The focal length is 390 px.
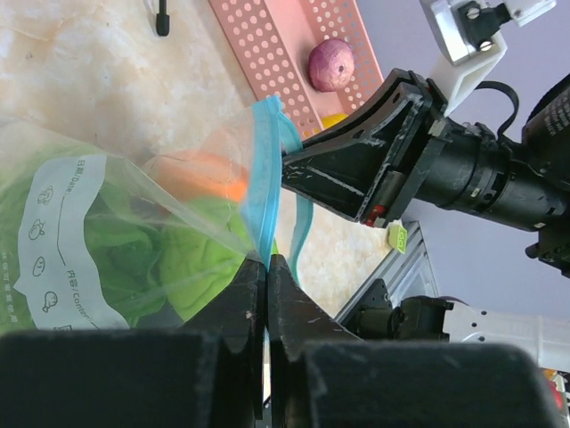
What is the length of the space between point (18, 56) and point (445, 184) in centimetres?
35.1

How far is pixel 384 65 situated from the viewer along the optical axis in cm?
75.4

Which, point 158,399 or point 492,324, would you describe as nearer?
point 158,399

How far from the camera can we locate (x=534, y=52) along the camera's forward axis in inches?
24.31

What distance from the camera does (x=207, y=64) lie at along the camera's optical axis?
1.502ft

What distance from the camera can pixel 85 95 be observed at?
1.131 feet

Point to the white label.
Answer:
(60, 242)

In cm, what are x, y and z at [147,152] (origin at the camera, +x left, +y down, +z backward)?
(14.2, -6.4, -38.8)

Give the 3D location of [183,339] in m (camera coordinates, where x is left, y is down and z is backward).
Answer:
(0.009, 0.011, -0.034)

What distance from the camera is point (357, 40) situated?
0.60 meters

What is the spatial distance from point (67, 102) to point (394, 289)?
634 millimetres

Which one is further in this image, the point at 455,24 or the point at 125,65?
the point at 125,65

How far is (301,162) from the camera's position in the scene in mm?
288

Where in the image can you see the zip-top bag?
[150,191]

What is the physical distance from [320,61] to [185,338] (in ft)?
1.94

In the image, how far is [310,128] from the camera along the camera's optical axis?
0.49 metres

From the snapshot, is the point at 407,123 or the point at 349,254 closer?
the point at 407,123

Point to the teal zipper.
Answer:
[264, 178]

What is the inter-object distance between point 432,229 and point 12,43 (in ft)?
2.62

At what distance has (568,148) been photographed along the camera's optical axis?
229 mm
